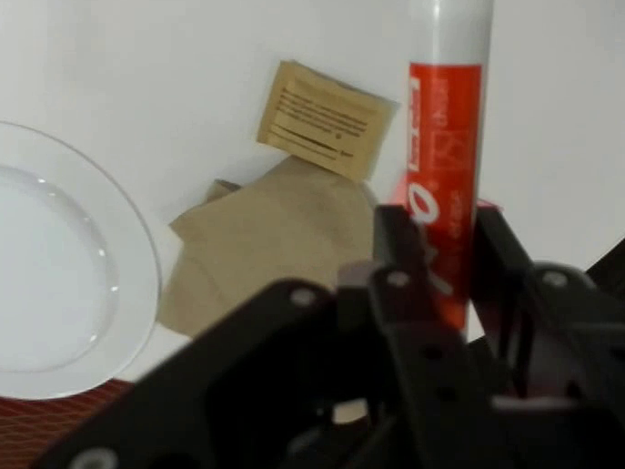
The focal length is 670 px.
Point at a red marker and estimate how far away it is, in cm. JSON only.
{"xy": [452, 8], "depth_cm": 13.4}
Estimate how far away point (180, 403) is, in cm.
9.3
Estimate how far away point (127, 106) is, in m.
0.37
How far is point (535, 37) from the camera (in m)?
0.34
